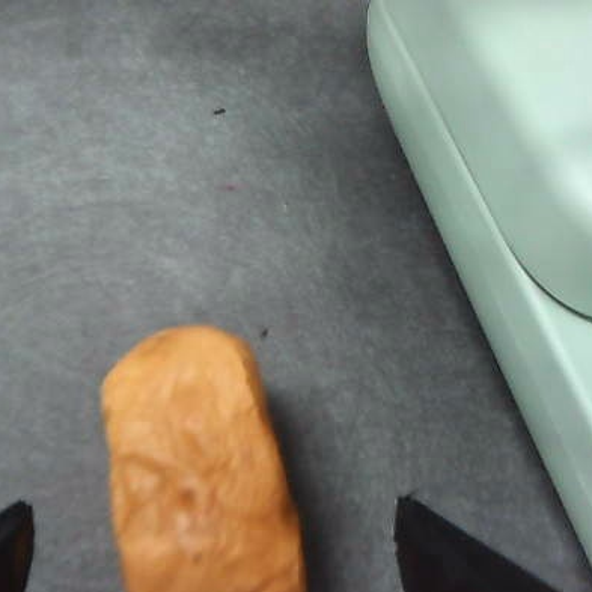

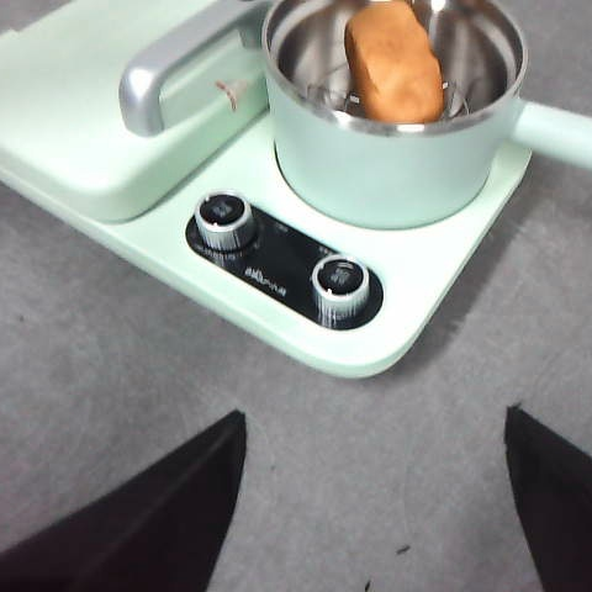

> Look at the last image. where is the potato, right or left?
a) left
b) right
b
